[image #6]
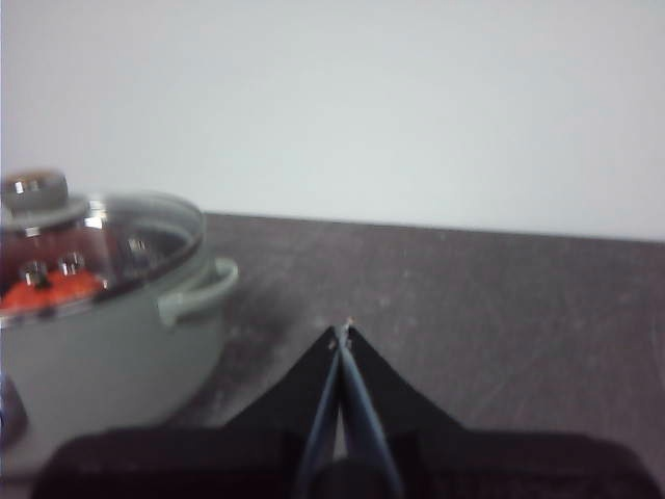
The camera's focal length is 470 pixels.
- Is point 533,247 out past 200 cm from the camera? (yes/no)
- No
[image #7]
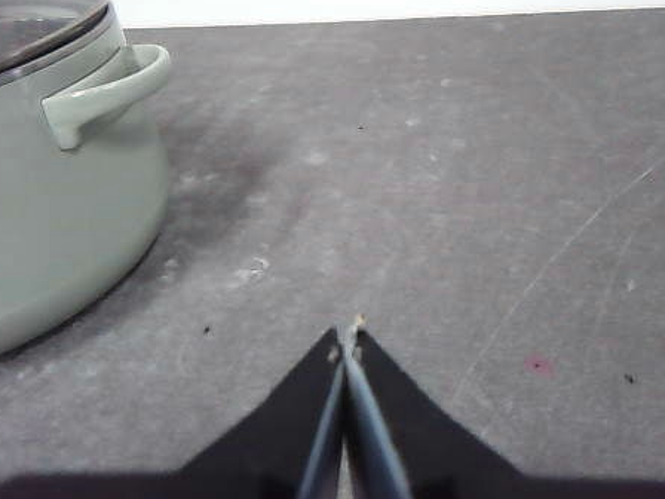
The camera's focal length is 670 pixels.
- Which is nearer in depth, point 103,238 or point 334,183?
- Point 103,238
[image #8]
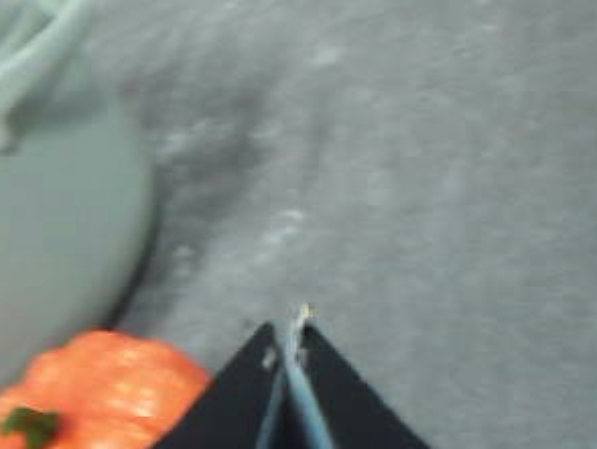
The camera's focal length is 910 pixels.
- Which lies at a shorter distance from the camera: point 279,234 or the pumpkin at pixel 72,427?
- The pumpkin at pixel 72,427
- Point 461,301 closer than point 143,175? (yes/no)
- Yes
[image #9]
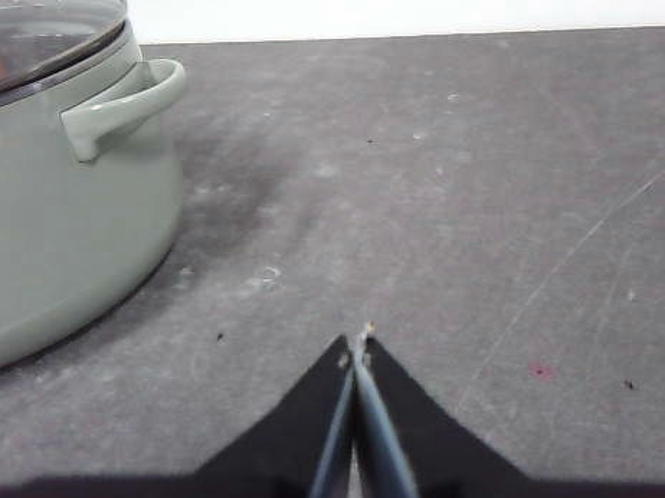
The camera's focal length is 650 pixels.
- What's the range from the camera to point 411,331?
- ~32.4 cm
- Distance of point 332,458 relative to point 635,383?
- ~22.5 cm
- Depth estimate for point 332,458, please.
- ~9.8 cm
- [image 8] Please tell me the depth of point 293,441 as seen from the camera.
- ~11.5 cm
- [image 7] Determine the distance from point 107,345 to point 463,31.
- ~50.5 cm
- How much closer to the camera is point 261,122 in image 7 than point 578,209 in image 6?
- 18.4 cm
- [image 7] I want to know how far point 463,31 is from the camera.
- ~68.3 cm
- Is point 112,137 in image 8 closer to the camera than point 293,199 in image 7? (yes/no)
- Yes
